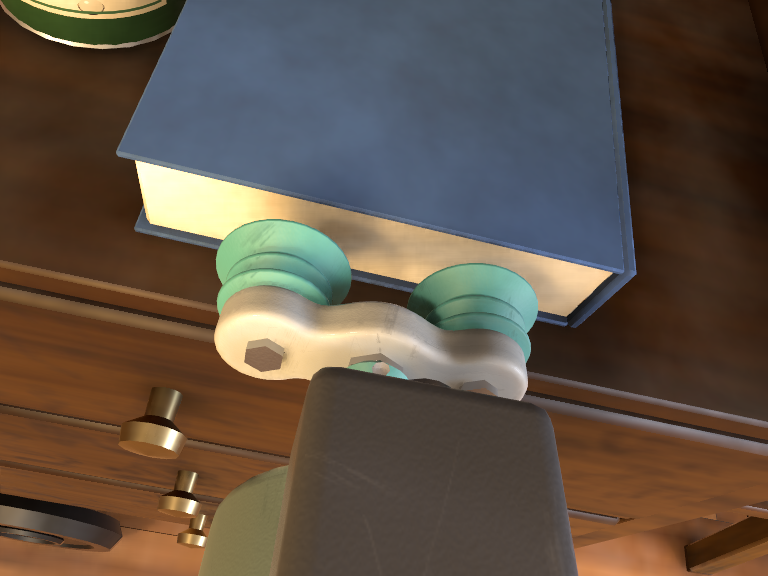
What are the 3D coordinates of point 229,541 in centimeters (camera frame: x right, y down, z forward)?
(-2.3, 3.7, 9.1)

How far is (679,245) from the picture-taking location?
0.227m

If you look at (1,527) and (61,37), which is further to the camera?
(1,527)

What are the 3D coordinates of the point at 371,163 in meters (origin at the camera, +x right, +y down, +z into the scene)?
(-0.003, -0.034, 0.169)

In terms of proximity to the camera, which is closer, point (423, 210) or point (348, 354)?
point (348, 354)

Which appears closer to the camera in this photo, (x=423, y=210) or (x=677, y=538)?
(x=423, y=210)

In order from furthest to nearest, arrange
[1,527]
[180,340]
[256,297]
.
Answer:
[1,527], [180,340], [256,297]

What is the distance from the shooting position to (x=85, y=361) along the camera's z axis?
0.218 metres

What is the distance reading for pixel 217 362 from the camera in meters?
0.203

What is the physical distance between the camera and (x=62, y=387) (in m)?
0.247

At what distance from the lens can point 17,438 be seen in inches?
13.14

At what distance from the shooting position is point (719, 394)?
0.200 metres

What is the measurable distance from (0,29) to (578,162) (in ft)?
0.639

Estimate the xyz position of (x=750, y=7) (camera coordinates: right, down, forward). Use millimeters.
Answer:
(189, -144, 320)

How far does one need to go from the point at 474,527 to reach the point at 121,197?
0.526 feet

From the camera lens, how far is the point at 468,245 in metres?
0.171

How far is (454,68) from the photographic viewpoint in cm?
19.4

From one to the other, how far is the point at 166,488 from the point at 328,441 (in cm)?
37.6

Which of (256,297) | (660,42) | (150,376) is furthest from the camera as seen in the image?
(660,42)

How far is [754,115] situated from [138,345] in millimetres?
271

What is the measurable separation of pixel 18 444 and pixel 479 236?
1.013 ft

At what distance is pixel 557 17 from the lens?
0.218 m

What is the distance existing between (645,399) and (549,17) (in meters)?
0.134
